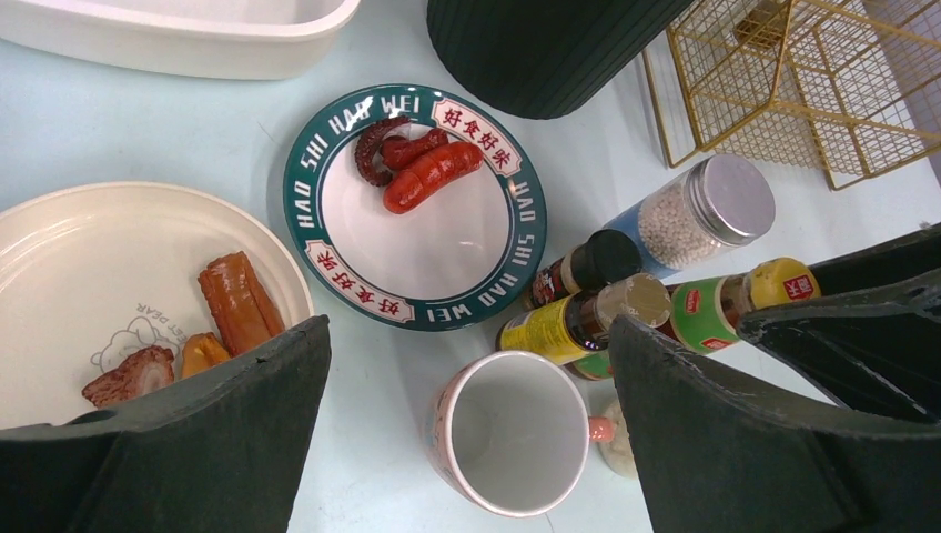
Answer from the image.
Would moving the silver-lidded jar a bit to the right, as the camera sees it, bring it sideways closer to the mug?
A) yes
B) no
B) no
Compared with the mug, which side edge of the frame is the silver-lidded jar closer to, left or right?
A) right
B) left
A) right
